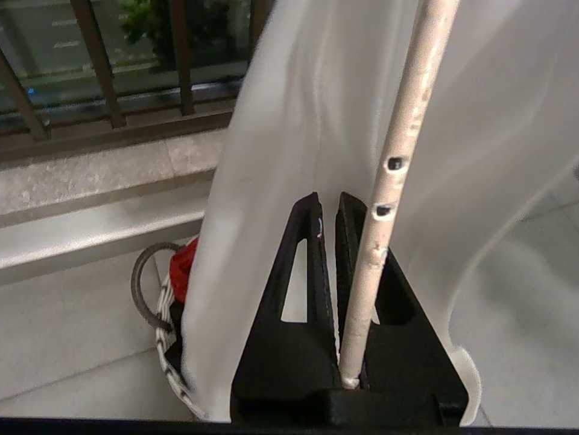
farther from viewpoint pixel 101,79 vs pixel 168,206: Pixel 168,206.
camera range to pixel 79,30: 63.2 centimeters.
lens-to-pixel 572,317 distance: 107.8 centimeters.
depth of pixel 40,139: 70.9 centimeters.
